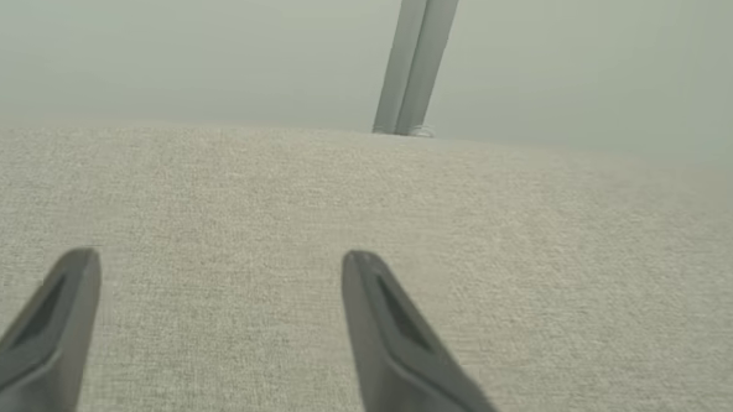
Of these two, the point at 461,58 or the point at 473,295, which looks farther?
the point at 461,58

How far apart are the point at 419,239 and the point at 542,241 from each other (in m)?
0.07

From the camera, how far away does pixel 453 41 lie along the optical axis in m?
0.84

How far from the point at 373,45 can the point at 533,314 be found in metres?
0.56

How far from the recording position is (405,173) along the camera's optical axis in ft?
1.41

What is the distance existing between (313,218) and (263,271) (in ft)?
0.21

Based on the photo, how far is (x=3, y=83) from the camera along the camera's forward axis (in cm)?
69.6

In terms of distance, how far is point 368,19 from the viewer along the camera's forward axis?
0.79 metres

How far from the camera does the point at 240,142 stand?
43.5 centimetres

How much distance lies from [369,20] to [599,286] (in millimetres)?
529

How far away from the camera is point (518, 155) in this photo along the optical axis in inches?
20.37

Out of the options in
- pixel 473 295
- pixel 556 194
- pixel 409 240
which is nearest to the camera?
pixel 473 295

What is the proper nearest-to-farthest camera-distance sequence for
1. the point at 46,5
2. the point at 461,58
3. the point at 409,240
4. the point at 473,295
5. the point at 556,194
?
the point at 473,295
the point at 409,240
the point at 556,194
the point at 46,5
the point at 461,58

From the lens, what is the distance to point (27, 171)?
336mm

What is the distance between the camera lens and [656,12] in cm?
88.1

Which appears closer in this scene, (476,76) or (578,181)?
(578,181)

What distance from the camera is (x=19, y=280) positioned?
0.25 meters

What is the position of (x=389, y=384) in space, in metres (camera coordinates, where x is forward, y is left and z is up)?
(0.085, -0.003, -0.024)

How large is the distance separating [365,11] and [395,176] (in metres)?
0.42

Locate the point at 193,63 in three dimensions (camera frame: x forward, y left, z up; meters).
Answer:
(0.753, 0.216, 0.185)

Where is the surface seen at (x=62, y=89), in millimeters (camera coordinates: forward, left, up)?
(722, 387, 156)

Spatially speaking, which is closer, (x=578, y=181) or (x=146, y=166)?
(x=146, y=166)

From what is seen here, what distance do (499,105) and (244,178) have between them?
58.9 centimetres
